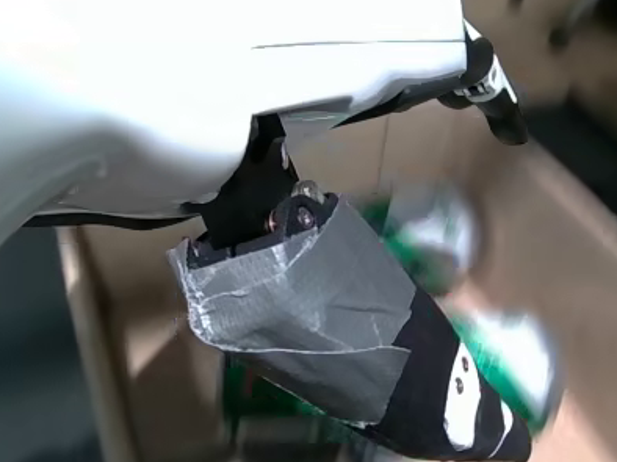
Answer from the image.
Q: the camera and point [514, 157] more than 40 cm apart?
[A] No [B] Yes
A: A
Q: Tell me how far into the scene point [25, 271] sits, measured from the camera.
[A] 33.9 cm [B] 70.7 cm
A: A
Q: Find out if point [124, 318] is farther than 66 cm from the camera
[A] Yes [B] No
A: B
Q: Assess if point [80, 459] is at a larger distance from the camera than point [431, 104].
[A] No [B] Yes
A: A
